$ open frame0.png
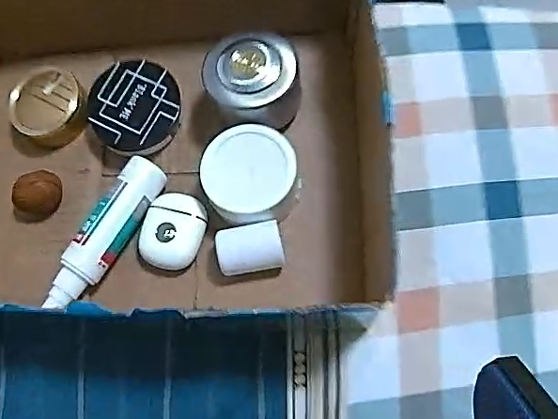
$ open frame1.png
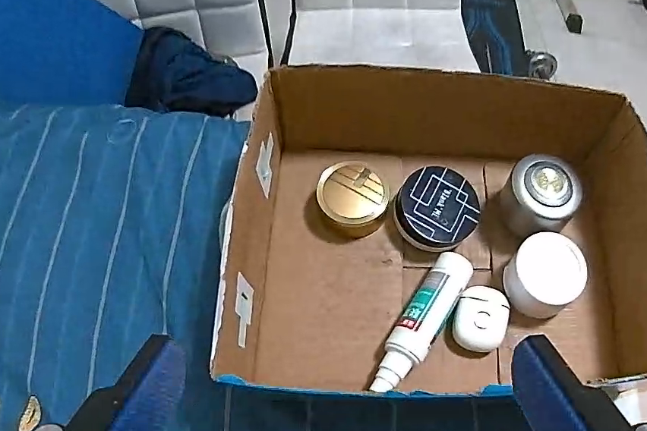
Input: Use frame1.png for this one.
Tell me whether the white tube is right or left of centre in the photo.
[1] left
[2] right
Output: [2] right
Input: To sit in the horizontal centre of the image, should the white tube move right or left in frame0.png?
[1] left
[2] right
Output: [2] right
